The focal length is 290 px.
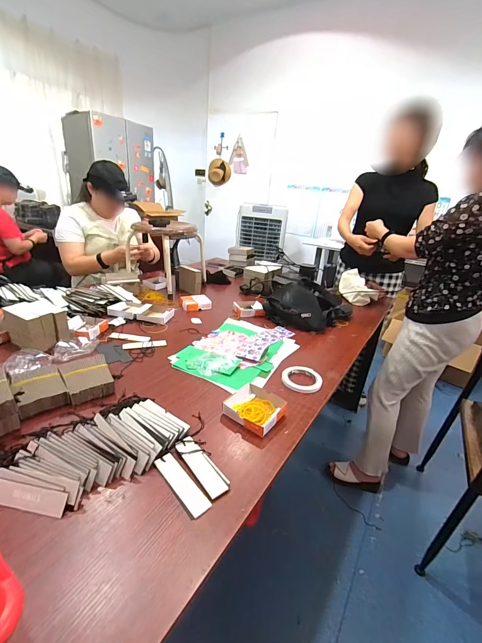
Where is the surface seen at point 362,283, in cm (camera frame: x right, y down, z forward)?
(62.3, -19.5, 149.4)

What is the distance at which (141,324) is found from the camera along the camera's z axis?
3.427 feet

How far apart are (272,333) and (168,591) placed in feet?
2.531

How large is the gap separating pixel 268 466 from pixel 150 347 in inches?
20.59

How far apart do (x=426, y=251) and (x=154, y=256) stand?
1.355m

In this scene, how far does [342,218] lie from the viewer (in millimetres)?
1506

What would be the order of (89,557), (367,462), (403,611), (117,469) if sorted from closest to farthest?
(89,557)
(117,469)
(403,611)
(367,462)

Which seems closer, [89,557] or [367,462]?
[89,557]

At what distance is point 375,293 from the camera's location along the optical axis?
142.6cm

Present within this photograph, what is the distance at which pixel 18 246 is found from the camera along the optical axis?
201.8 centimetres

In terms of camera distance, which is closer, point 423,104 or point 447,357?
point 447,357

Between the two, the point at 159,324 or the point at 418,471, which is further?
the point at 418,471

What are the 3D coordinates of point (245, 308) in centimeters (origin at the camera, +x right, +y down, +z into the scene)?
(1.9, -5.6, 124.8)

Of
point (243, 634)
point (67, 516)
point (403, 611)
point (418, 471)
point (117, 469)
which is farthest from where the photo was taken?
point (418, 471)

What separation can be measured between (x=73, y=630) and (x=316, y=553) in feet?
3.372

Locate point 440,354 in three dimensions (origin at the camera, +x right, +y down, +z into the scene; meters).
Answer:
(0.760, 0.124, 1.111)

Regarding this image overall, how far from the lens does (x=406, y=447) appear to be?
4.815 ft

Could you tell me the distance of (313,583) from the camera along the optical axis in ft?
3.252

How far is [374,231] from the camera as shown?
4.316ft

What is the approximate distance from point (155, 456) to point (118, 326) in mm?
591

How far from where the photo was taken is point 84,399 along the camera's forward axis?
647 mm

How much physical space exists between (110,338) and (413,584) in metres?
1.336

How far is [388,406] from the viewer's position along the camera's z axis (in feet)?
4.047
